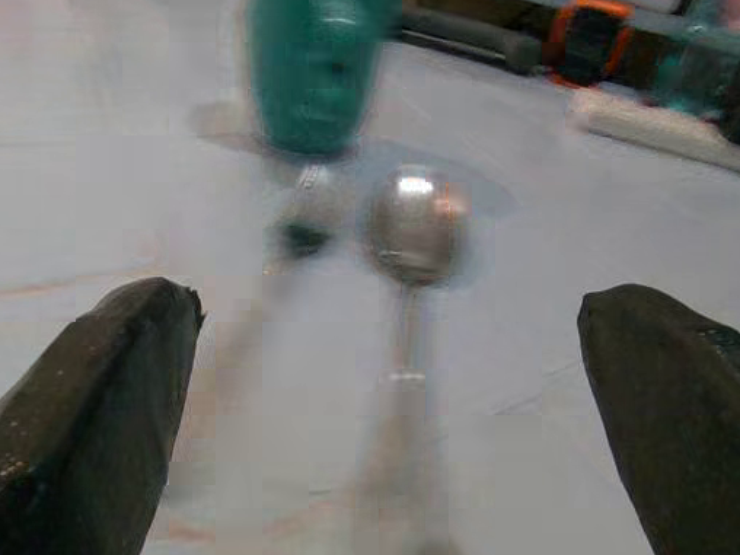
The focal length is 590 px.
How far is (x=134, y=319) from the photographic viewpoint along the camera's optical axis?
77 mm

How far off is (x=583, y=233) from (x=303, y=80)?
159 mm

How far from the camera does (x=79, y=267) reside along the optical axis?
19.1 cm

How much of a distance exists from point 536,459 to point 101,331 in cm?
12.5

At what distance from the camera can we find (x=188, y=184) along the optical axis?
25.8cm

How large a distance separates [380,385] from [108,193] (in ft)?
0.474

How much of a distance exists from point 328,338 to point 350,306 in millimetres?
22

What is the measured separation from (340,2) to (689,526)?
0.240 metres

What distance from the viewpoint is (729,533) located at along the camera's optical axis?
64 mm

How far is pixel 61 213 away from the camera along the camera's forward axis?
0.218m

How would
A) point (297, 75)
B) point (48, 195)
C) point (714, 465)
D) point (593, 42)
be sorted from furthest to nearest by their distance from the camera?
1. point (593, 42)
2. point (297, 75)
3. point (48, 195)
4. point (714, 465)

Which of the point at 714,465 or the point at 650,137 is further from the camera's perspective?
the point at 650,137

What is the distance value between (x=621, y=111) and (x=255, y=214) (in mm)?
371

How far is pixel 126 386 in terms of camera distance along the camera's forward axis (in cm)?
6.9

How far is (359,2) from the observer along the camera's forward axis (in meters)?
0.260

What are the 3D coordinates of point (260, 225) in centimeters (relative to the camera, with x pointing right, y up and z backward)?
(-4.5, 2.2, -23.9)

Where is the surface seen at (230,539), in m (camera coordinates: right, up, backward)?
(-0.029, -0.055, -0.120)

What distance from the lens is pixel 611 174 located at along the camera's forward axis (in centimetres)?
40.8

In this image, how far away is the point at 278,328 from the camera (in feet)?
0.608

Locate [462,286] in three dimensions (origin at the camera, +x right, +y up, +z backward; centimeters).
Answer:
(3.6, -0.3, -23.1)

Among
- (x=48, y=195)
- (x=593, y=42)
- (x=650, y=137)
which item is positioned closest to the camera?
(x=48, y=195)

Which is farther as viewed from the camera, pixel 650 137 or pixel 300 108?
pixel 650 137

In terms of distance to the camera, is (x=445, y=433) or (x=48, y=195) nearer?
(x=445, y=433)
